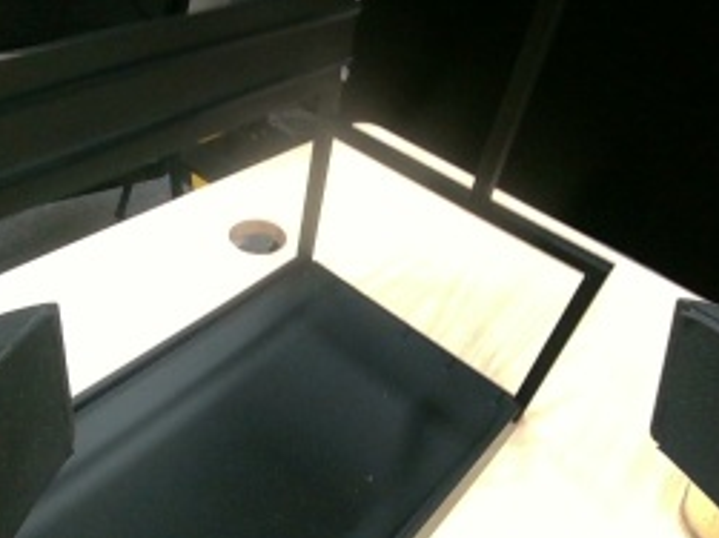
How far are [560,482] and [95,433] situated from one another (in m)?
0.260

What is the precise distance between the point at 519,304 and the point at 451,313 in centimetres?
5.7

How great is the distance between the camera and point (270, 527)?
298 millimetres

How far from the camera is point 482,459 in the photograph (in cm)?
35.1

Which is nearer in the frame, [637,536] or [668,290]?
[637,536]

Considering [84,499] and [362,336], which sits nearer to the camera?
[84,499]

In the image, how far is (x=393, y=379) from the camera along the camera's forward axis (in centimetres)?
38.6

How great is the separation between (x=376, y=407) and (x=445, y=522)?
0.073 metres

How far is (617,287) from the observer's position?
0.511 metres

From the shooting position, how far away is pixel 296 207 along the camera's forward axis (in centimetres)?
51.5

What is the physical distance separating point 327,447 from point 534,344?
6.84 inches

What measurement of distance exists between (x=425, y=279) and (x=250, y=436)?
0.194 m

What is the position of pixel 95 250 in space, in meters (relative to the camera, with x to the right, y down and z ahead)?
(-0.190, -0.014, 0.432)

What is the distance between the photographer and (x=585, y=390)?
419mm

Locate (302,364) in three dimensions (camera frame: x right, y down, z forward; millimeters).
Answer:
(-36, 59, 380)

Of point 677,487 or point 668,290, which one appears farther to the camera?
point 668,290

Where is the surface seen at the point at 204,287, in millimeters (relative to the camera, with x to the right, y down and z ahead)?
(-108, 13, 424)

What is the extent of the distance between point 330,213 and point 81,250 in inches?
7.78

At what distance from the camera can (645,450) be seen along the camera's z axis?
39.1cm

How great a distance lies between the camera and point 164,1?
3.072 feet

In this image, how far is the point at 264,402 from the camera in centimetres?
35.3
